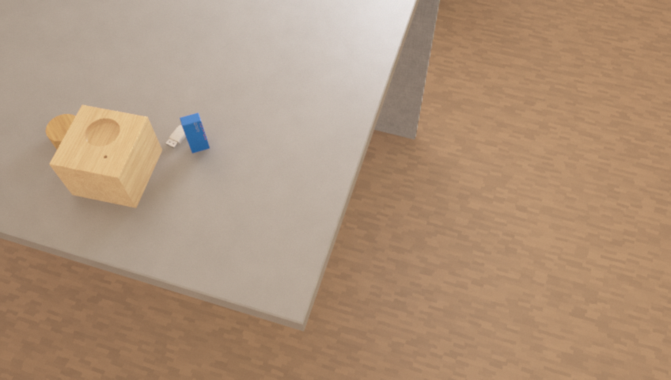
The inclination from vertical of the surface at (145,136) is 0°.
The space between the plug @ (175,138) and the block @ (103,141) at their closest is 8 mm.
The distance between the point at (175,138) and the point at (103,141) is 100 mm.
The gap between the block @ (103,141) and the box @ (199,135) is 38 mm.
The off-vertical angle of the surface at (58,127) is 90°.
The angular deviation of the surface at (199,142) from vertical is 0°.
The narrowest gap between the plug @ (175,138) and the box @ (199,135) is 12 mm.
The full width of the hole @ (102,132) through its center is 43 mm.
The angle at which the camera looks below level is 59°.
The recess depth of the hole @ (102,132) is 10 mm.
